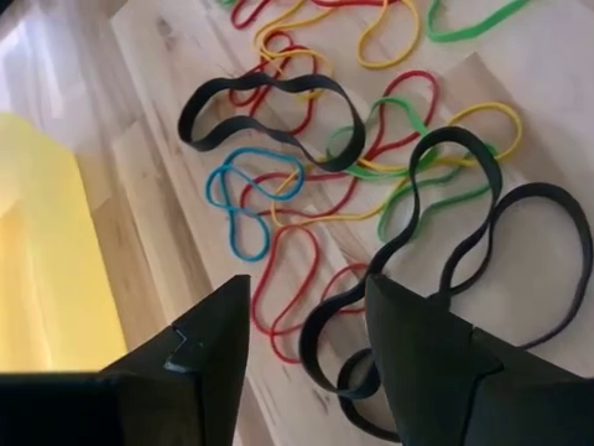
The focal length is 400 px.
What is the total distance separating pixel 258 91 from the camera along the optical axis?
0.28 m

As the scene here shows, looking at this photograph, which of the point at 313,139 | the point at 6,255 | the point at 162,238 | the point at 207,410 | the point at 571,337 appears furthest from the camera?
the point at 6,255

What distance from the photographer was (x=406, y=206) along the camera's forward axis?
214mm

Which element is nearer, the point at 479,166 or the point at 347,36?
the point at 479,166

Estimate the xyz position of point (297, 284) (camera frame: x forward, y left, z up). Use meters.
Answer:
(0.227, 0.000, -0.035)

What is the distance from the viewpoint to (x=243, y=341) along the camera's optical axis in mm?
89

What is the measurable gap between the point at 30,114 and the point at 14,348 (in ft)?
0.81

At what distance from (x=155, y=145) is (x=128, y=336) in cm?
14.7

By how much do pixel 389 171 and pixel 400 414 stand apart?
0.16 meters

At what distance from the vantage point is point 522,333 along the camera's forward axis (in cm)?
17.4

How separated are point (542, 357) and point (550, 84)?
0.417 feet

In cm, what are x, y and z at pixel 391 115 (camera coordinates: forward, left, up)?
(23.0, -5.3, 6.1)

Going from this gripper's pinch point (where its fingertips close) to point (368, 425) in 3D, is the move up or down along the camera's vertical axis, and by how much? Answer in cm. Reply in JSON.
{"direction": "down", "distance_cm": 7.5}

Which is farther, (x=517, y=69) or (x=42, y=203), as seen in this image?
(x=42, y=203)

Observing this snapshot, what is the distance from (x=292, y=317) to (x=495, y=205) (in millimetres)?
118

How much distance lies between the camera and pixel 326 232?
22.9 cm

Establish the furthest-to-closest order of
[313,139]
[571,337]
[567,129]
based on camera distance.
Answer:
[313,139] → [567,129] → [571,337]

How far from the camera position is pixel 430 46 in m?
0.23

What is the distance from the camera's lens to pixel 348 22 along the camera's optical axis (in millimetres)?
263

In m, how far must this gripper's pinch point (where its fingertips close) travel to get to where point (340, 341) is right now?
0.11

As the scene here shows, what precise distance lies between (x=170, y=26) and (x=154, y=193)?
0.16 metres

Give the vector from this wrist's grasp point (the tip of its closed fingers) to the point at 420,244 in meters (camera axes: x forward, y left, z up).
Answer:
(0.093, -0.056, 0.009)

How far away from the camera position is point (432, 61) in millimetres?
228

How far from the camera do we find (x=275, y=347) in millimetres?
222

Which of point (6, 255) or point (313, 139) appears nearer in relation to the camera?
point (313, 139)

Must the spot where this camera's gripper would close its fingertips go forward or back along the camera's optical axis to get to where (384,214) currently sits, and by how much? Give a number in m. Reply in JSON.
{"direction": "forward", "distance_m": 0.108}

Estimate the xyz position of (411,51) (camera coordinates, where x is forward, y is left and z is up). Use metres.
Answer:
(0.236, -0.066, 0.100)
